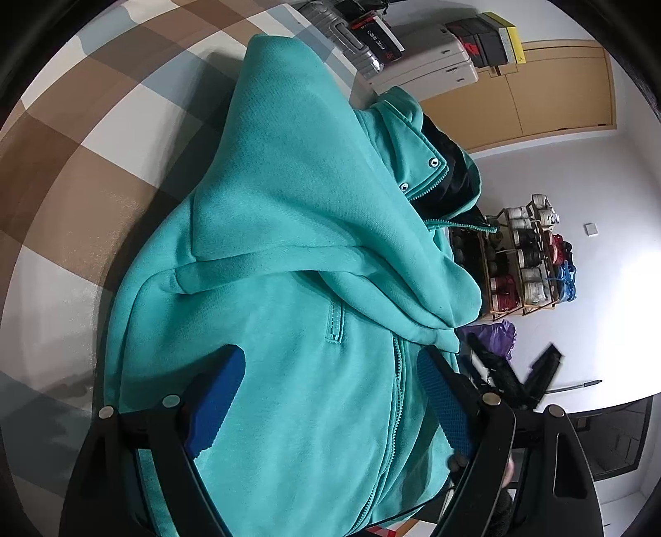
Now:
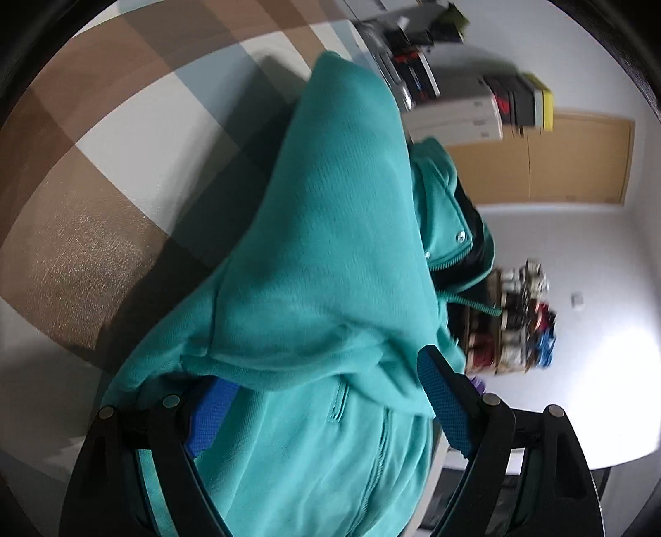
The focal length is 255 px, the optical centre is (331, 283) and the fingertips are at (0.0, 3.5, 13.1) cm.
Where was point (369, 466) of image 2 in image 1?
[387, 397]
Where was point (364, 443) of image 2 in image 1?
[377, 370]
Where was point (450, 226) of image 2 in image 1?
[420, 154]
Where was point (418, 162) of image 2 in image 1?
[376, 105]
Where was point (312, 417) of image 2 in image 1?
[307, 335]
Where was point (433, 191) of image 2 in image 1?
[394, 126]
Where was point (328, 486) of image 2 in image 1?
[344, 415]
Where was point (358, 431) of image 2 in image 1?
[366, 356]
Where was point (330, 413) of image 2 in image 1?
[328, 333]
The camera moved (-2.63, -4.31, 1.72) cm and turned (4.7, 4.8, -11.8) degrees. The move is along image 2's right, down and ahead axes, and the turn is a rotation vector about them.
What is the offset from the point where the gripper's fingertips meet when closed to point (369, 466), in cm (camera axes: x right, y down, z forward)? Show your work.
In image 1: (387, 397)
Lens distortion: too large to triangulate
Depth ≈ 20.4 cm
Right of the camera ≈ 3.8 cm
Down from the camera ≈ 18.3 cm
From the fingertips = (right, down, depth) - fingertips = (3.8, 18.3, 20.4) - (0.0, 3.5, 13.1) = (3.8, 14.8, 7.3) cm
Between the fingers? no
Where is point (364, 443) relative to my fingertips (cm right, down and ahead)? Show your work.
In image 1: (377, 370)
Lens distortion: too large to triangulate
Depth ≈ 20.0 cm
Right of the camera ≈ 3.1 cm
Down from the camera ≈ 14.7 cm
From the fingertips = (right, down, depth) - fingertips = (3.1, 14.7, 20.0) - (0.0, 3.5, 13.1) = (3.1, 11.2, 6.9) cm
Between the fingers? no
